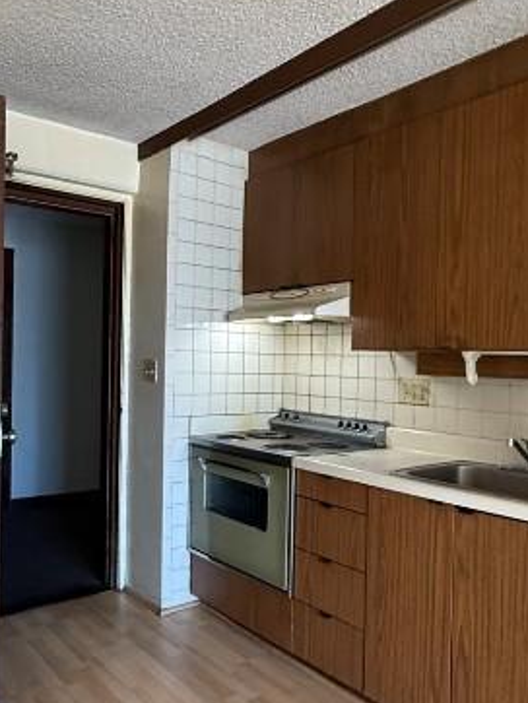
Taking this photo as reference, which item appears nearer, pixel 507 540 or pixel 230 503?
pixel 507 540

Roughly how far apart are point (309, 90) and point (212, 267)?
1.00 metres

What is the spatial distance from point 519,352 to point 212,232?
1642 millimetres

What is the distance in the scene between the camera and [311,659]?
7.89 ft

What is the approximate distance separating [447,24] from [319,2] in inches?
16.1

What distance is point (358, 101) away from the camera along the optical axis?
2619 millimetres

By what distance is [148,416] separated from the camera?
303 centimetres

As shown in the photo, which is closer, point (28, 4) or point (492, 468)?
point (28, 4)

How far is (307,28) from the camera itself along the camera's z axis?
2.11 m

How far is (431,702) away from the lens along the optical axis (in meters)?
1.98

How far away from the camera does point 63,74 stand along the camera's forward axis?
7.86 feet

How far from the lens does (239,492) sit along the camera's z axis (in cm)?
275

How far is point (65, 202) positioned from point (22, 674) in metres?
2.14

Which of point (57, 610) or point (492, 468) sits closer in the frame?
point (492, 468)

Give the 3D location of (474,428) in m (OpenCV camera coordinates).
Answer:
(0.86, 0.33, 2.53)

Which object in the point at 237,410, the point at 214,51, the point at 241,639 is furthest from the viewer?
the point at 237,410

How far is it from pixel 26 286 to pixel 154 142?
2401mm

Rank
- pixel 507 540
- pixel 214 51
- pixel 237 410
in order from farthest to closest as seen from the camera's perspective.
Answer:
pixel 237 410 → pixel 214 51 → pixel 507 540

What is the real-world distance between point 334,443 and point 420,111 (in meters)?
1.50

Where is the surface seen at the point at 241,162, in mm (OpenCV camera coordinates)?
(-133, -990, 3239)

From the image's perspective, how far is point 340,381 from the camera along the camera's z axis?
3101 mm

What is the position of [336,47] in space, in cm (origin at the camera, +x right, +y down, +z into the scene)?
(24, -105, 217)

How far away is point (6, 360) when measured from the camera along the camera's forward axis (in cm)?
464
